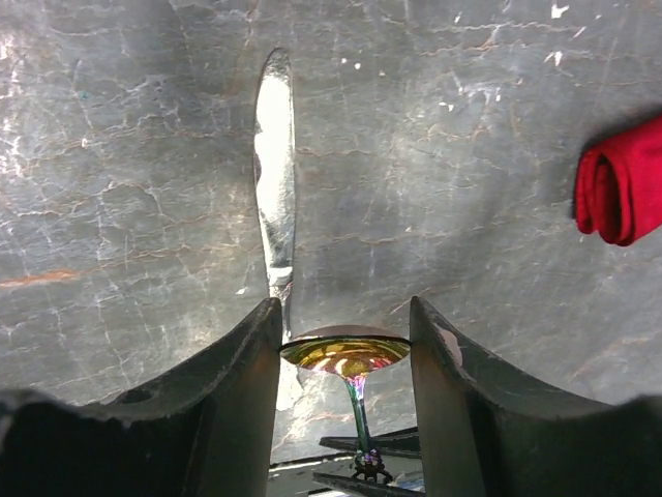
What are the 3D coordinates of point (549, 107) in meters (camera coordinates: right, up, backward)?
(0.133, 0.086, -0.264)

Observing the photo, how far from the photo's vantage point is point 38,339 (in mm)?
222

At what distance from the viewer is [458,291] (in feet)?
1.057

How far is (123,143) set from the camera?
7.46 inches

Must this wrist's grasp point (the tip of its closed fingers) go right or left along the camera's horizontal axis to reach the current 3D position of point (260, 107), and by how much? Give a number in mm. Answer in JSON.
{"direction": "left", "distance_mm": 37}

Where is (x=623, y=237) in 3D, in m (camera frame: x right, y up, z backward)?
(0.209, 0.008, -0.308)

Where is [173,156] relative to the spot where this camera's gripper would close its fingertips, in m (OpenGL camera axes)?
(-0.074, 0.059, -0.051)

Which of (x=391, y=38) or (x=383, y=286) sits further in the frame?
(x=383, y=286)

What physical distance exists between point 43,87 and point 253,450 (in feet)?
0.508

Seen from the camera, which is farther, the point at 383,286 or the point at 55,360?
the point at 383,286

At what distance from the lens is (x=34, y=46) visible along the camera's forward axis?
0.162 meters

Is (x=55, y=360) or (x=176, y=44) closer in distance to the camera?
(x=176, y=44)

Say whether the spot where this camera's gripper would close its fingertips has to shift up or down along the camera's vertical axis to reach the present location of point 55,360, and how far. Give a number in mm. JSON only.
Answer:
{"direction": "down", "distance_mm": 38}

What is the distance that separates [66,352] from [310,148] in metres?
0.160

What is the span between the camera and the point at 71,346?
23.0cm

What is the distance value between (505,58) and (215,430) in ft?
0.780

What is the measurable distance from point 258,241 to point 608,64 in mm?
236

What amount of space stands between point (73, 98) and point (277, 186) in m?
0.091

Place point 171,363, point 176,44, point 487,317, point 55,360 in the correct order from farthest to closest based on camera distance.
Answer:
1. point 487,317
2. point 171,363
3. point 55,360
4. point 176,44

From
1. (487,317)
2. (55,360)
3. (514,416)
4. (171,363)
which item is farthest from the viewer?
(487,317)

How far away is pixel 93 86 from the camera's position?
17.5cm

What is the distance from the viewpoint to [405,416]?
1.264 ft

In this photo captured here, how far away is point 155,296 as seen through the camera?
0.233m

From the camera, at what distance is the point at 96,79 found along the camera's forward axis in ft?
0.571

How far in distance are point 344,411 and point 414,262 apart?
13.8 cm

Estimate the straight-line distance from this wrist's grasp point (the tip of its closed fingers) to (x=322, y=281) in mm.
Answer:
120

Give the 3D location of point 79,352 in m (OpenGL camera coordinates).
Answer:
(-0.129, -0.053, -0.233)
